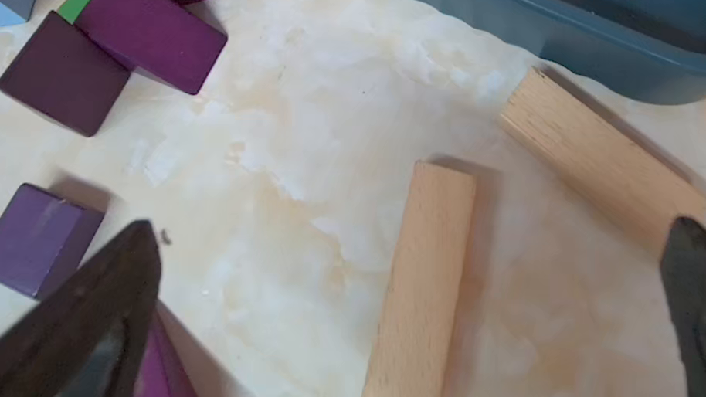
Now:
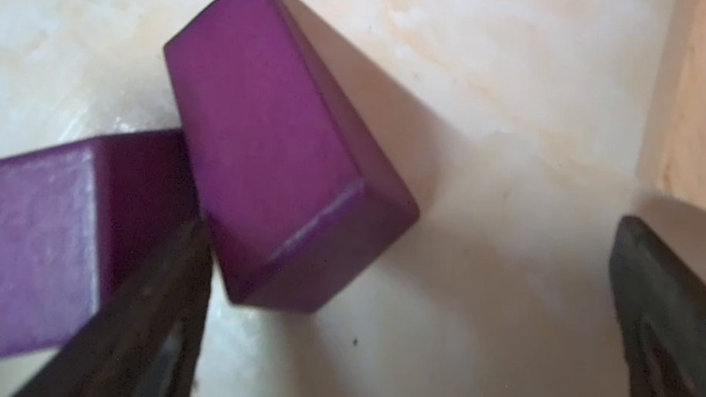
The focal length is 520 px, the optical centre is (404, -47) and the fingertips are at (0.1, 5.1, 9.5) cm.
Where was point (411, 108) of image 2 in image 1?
[233, 383]
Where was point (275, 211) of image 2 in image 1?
out of view
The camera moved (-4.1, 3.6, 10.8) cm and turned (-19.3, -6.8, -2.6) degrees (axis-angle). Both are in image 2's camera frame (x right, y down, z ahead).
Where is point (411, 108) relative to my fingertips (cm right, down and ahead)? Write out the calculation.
Same point in image 1: (233, 383)
Lens distortion: small
Corrected for the turn = (233, 383) rotated by (19.3, 6.8, 2.6) degrees = (311, 133)
Parallax in x = 311 − 411 = -100 px
Pixels from centre = 311 − 404 = -93 px
Depth = (focal length × move right − pixels from centre × move ahead) ÷ parallax = (520 × (-4.1) − (-93) × 10.8) ÷ (-100) = (-2132 − (-1004.4)) ÷ (-100) = -1127.6 ÷ (-100) = 11.3 cm
Right of the camera ≈ 0.1 cm
Down from the camera ≈ 3.1 cm
From the fingertips = (right, down, depth) − fingertips = (0.1, 3.1, 11.3) − (0.1, 5.1, 9.5) = (0.0, -2.0, 1.8) cm
Is that point where the fingertips would close? no
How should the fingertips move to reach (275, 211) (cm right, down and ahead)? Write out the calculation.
Same point in image 1: out of view, so can't triangulate
Depth by eye ≈ 8.8 cm
Right of the camera ≈ -2.2 cm
Down from the camera ≈ 4.1 cm
From the fingertips = (right, down, depth) − fingertips = (-2.2, 4.1, 8.8) − (0.1, 5.1, 9.5) = (-2.3, -1.0, -0.7) cm
Is that point where the fingertips would close? maybe
